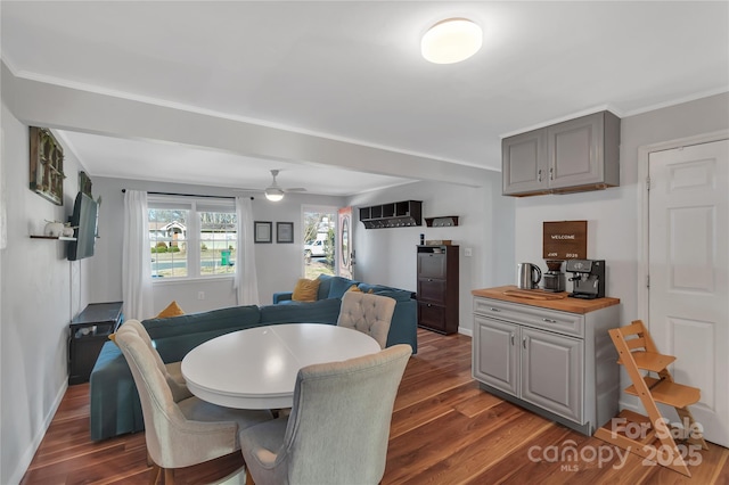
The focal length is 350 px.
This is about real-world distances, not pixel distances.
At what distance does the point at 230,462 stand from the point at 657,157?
11.8 feet

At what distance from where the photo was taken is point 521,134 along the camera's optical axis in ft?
10.1

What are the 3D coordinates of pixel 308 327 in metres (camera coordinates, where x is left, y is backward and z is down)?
(0.43, -2.63, 0.64)

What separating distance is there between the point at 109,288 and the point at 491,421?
5493 mm

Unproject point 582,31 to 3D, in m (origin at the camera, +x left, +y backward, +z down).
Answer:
(-1.02, -1.63, -0.99)

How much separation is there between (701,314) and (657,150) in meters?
1.17

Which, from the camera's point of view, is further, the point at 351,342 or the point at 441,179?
the point at 441,179

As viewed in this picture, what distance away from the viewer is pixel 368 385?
131cm

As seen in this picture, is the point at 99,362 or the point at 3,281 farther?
the point at 99,362

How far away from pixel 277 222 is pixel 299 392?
5.78m

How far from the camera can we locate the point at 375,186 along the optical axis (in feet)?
20.9

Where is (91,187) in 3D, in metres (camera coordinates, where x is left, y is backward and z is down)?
(3.90, -4.97, -0.79)

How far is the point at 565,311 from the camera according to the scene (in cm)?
246

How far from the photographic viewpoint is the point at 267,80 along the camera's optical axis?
2107 millimetres

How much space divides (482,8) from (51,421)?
152 inches

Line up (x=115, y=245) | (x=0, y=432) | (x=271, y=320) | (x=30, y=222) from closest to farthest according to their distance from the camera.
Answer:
1. (x=0, y=432)
2. (x=30, y=222)
3. (x=271, y=320)
4. (x=115, y=245)

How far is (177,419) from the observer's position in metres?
1.60

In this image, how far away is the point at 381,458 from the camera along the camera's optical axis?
1519 mm

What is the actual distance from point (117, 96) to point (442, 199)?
4.22 meters

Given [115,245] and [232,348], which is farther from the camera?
[115,245]

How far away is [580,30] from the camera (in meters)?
1.62

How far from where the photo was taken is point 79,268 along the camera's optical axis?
4.12m

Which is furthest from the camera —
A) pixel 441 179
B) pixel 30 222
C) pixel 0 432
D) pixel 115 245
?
pixel 115 245
